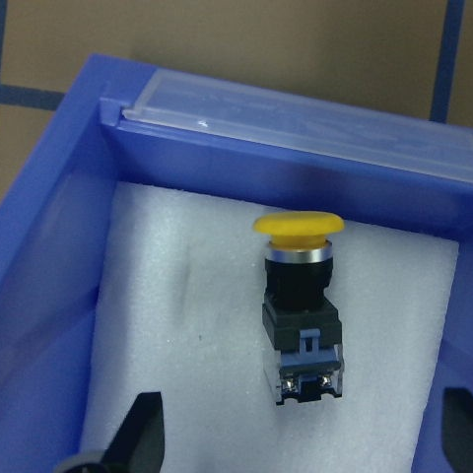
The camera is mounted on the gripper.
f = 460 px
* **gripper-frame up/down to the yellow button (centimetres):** 5.7 up
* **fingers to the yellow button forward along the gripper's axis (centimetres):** 3.1
